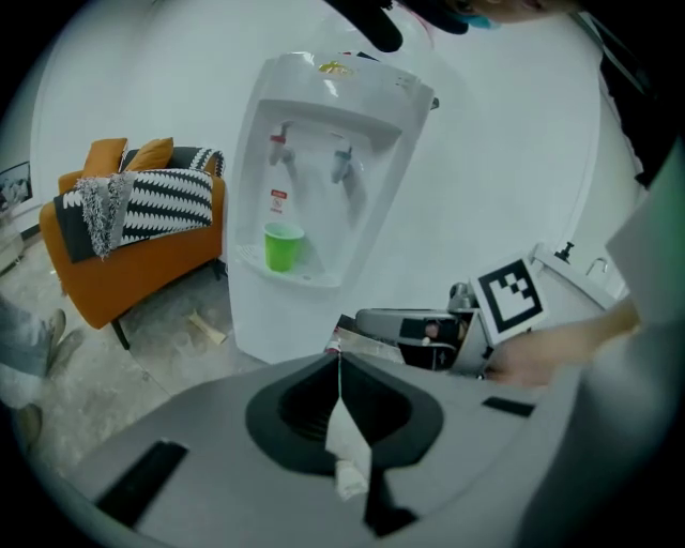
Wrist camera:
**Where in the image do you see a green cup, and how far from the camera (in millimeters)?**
column 284, row 248, 260 mm

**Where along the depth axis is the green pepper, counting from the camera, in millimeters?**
I don't see a green pepper.

